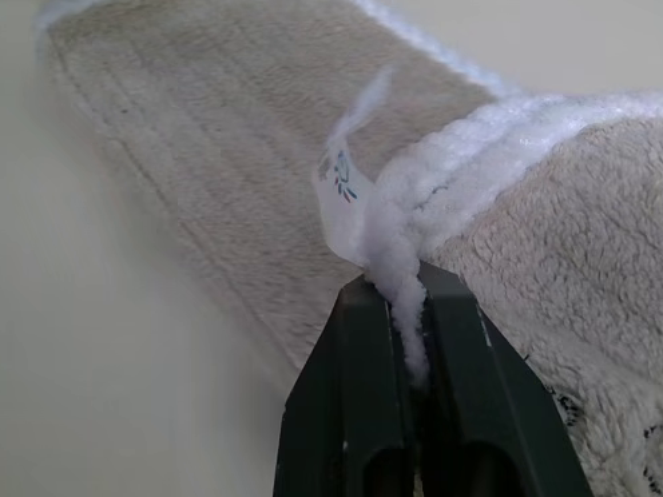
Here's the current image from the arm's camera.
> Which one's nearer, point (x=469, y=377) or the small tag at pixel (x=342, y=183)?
It looks like point (x=469, y=377) is nearer.
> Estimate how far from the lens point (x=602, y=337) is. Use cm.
The camera is 8.5cm from point (x=602, y=337).
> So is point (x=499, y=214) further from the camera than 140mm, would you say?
no
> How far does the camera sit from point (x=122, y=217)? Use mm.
144mm from the camera.
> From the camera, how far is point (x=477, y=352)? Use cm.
6.5cm from the camera.
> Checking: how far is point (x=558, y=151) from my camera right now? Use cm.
Estimated at 10.9cm.
